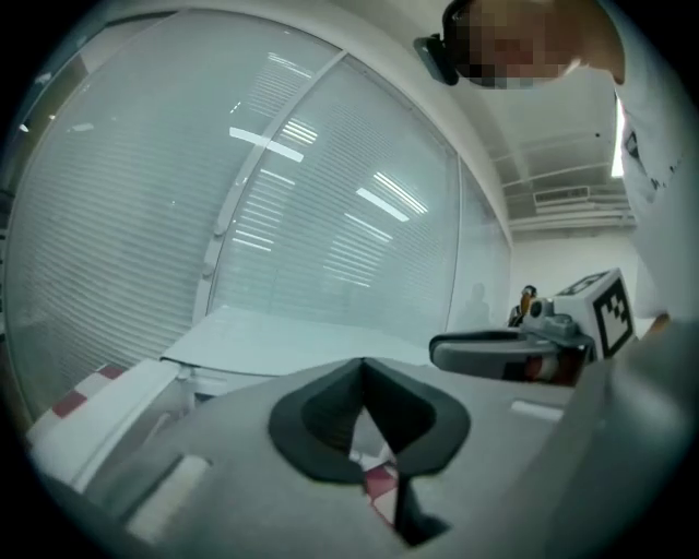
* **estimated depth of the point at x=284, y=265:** 48.1cm
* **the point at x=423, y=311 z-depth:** 85.5cm
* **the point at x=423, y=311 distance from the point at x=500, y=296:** 205.0cm
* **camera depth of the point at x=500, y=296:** 190.2cm
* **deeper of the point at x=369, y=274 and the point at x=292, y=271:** The point at x=369, y=274
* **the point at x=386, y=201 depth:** 70.0cm
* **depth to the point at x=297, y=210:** 49.4cm
